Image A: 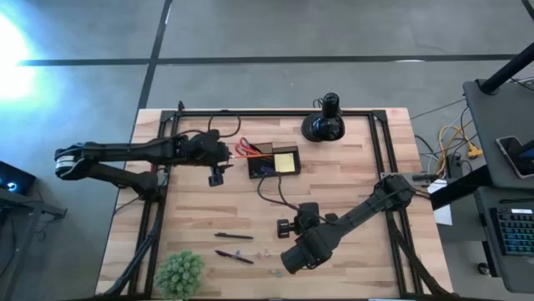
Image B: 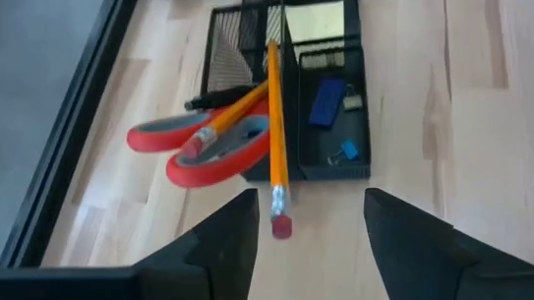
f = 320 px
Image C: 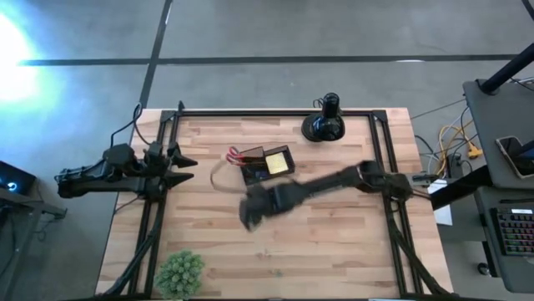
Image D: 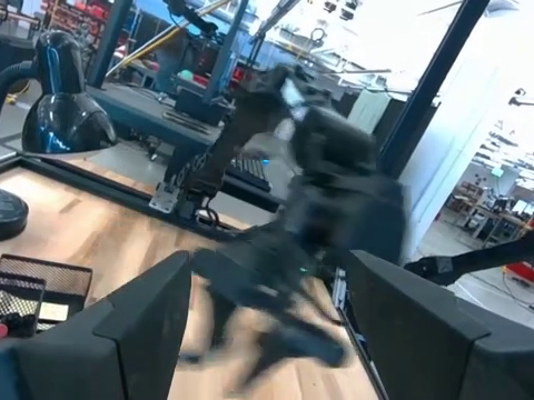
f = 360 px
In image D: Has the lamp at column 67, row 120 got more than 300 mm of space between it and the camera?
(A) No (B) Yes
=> B
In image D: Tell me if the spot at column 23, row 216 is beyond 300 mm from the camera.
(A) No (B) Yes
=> B
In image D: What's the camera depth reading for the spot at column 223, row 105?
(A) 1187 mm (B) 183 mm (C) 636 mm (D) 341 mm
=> A
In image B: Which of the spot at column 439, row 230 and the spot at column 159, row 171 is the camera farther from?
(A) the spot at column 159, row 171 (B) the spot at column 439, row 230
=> A
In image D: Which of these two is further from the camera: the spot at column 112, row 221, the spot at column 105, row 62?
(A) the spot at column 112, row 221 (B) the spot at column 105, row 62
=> B
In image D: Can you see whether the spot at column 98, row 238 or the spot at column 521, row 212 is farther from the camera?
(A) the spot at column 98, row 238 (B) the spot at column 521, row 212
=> B
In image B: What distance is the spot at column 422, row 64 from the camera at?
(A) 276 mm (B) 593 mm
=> A
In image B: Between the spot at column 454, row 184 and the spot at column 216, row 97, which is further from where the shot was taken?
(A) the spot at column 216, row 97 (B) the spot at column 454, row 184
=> B
